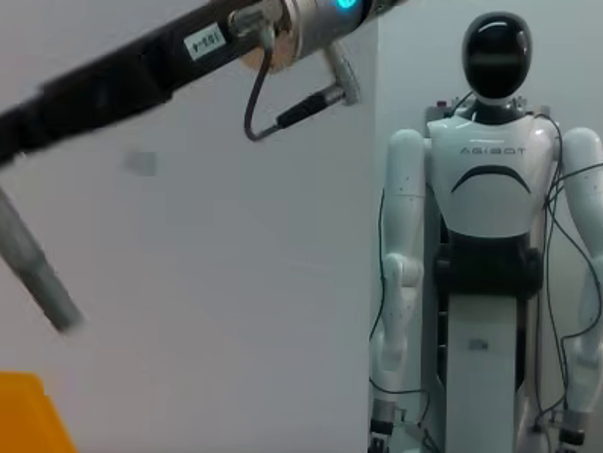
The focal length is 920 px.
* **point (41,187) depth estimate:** 0.794 metres
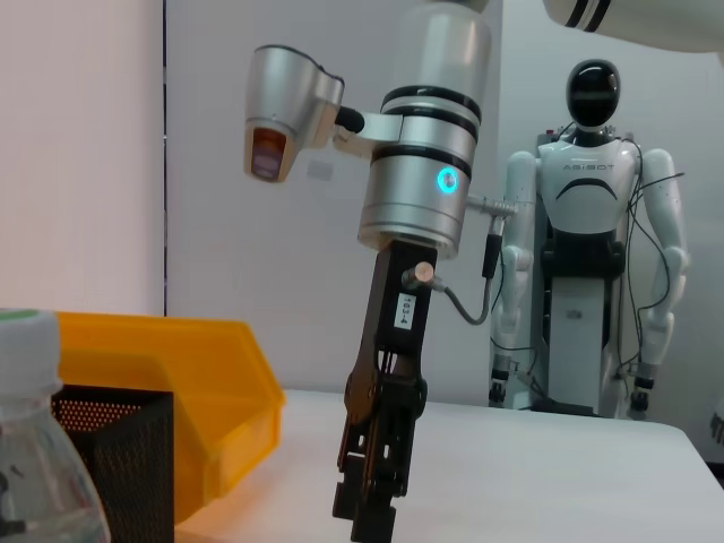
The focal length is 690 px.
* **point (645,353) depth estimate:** 2.074 metres
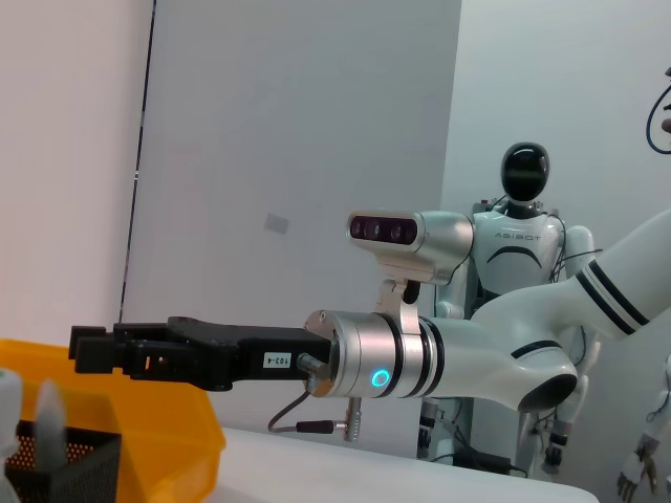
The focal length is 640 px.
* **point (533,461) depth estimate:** 2.199 metres
